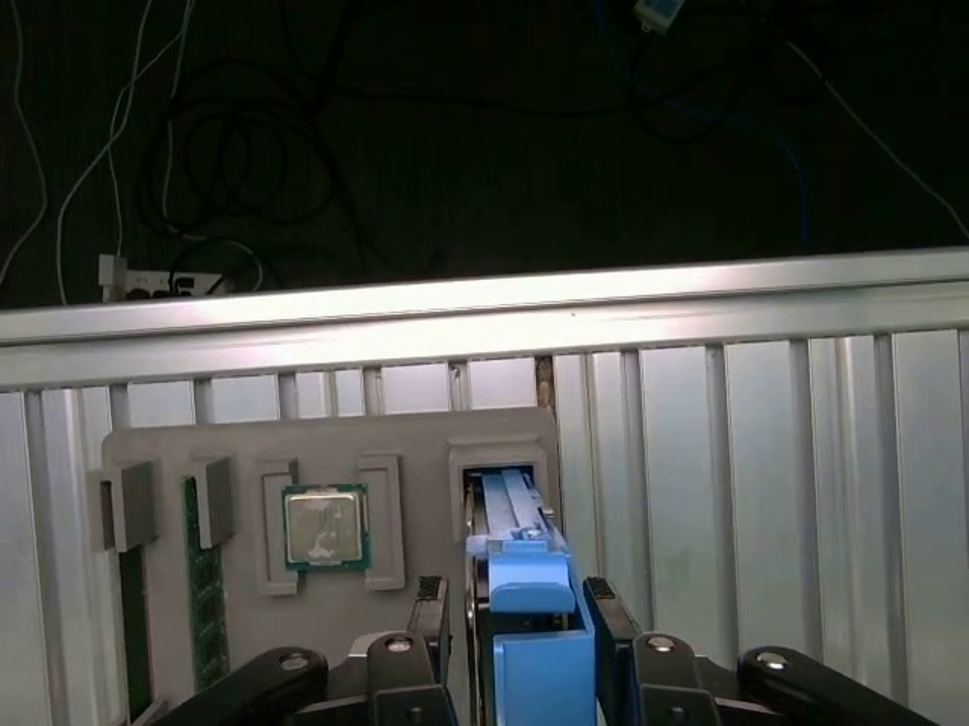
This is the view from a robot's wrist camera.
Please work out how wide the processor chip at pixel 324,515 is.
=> 1.4 inches, roughly.
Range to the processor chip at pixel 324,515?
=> Approximately 10.2 inches.
